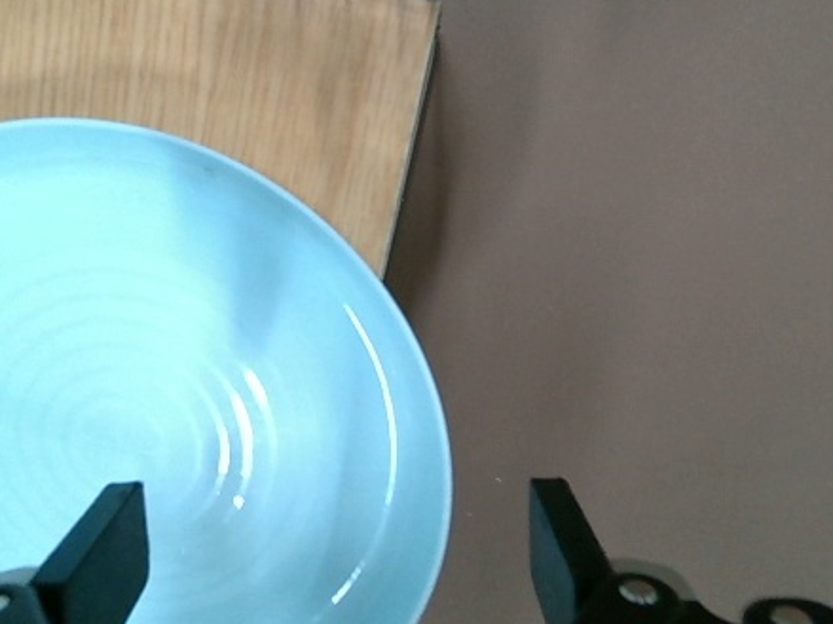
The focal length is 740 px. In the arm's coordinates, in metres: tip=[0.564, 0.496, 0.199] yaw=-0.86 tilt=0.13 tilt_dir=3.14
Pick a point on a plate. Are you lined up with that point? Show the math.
Plate: at (97, 399)
Where the gripper would land: (351, 443)
Offset right in the image: about -0.065 m
Offset up in the image: about 0.011 m
Image right, in the arm's axes = (cos(yaw), sin(yaw)) = (cos(-0.86), sin(-0.86)) = (0.652, -0.758)
Image up, in the arm's axes = (-sin(yaw), cos(yaw)) = (0.758, 0.652)
Move = offset right * image right + offset up * image up = -0.065 * (0.652, -0.758) + 0.011 * (0.758, 0.652) = (-0.034, 0.056) m
Target = tip + move = (0.564, 0.496) + (-0.034, 0.056) = (0.530, 0.552) m
Distance to move = sqrt((-0.034)^2 + 0.056^2) = 0.066 m
Lined up (within 0.02 m)? 0.066 >= 0.02, so no
